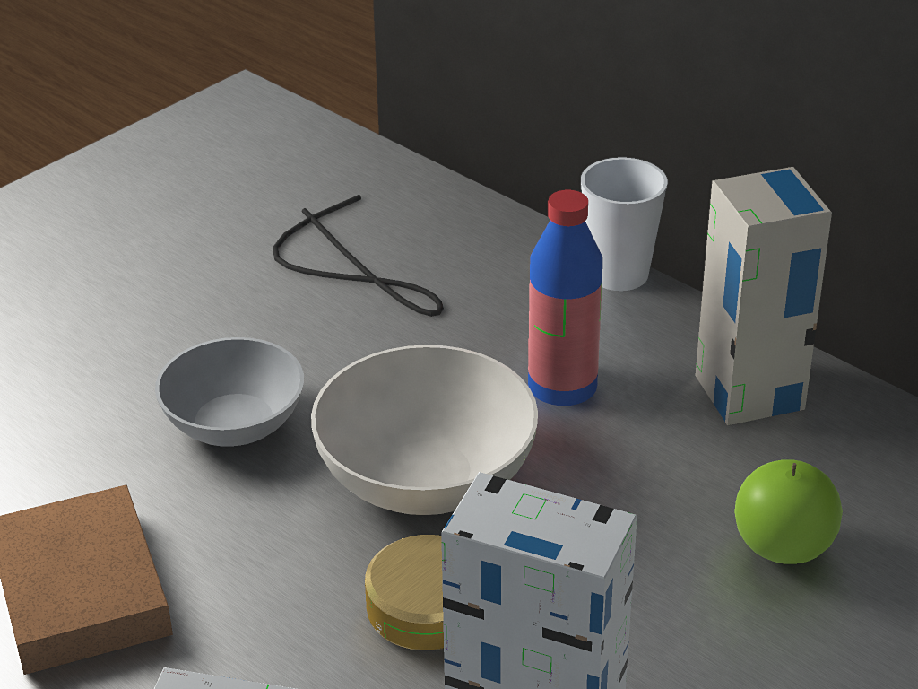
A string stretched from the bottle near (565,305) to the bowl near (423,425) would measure 0.15 meters.
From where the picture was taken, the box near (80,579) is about 1.25 meters away.
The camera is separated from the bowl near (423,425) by 1.41 meters.
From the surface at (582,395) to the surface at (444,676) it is 0.31 meters.
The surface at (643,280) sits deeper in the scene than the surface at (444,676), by 0.35 meters.
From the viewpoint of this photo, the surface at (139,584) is 1.25 meters away.
